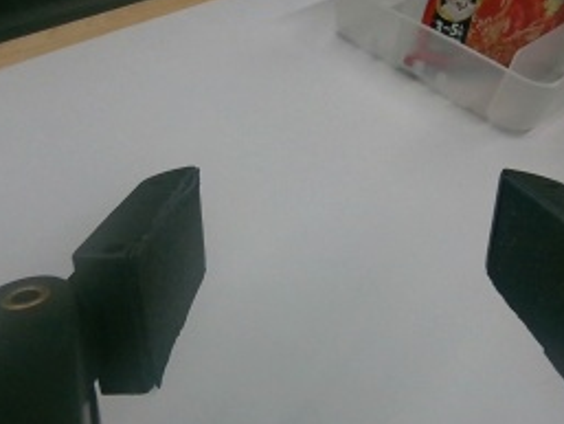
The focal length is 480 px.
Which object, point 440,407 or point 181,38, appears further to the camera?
point 181,38

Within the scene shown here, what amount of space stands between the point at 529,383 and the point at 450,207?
0.122m

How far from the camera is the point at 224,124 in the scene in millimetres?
367

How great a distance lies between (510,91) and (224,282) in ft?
0.834

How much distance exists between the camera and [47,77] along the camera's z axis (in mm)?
402

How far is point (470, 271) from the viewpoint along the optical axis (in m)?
0.280

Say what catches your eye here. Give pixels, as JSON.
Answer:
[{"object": "clear plastic bin", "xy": [554, 73]}]

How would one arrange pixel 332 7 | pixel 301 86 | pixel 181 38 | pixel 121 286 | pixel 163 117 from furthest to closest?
pixel 332 7
pixel 181 38
pixel 301 86
pixel 163 117
pixel 121 286

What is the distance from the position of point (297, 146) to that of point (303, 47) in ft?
0.470

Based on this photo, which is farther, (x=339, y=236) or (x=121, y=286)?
(x=339, y=236)

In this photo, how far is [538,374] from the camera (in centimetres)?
23.6

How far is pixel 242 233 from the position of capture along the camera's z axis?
296 millimetres

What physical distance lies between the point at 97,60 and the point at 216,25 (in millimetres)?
119

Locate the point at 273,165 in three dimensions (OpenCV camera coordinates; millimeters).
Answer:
(-6, -32, 337)

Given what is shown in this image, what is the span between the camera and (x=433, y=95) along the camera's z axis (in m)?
0.403

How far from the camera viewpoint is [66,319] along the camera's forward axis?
0.067 metres

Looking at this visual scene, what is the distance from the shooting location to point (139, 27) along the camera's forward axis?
465 millimetres

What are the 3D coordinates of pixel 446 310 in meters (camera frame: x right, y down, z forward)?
(0.093, 0.056, 0.262)
